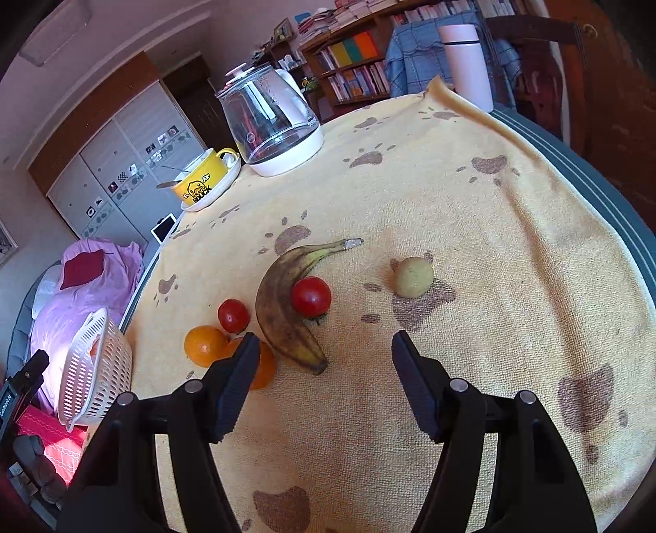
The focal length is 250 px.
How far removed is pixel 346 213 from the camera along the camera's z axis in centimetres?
25.2

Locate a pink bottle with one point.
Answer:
(468, 66)

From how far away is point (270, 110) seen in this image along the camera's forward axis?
1.122ft

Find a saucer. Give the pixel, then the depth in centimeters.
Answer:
[222, 188], 46.6 centimeters

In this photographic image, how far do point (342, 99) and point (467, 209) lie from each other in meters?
1.865

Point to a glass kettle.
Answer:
(273,123)

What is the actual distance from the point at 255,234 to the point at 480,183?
26.2cm

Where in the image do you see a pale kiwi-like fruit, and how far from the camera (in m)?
[413, 276], 0.151 m

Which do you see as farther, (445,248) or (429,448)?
(445,248)

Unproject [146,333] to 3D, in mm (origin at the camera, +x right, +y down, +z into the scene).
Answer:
(-258, 91, 288)

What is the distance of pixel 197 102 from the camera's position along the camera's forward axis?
3.820 metres

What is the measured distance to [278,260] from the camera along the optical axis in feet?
0.697

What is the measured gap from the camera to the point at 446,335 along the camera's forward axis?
136mm

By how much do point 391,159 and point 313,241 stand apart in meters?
0.143

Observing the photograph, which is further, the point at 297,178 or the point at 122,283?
the point at 122,283

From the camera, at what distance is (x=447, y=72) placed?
701 millimetres

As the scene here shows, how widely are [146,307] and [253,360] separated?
0.343m

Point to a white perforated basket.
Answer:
(96, 369)

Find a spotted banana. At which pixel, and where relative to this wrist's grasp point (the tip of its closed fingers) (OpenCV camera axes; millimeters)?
(287, 304), offset (-29, -12, 52)

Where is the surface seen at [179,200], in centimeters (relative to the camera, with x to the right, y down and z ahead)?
(-208.6, -99.1, 307.8)

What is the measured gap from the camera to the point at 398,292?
0.527 ft

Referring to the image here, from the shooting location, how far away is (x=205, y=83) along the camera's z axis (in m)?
3.718
